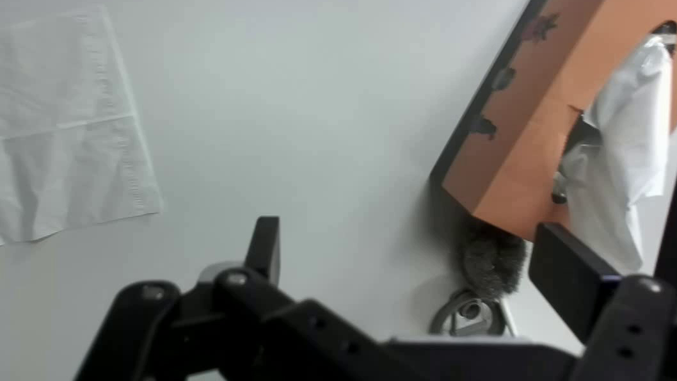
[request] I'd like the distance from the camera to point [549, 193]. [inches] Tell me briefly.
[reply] Along the camera's viewing axis, point [549, 193] is 15.6 in out.
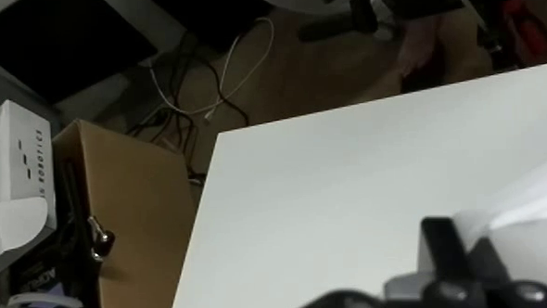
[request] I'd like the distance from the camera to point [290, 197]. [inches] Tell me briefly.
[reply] Along the camera's viewing axis, point [290, 197] is 26.9 in out.
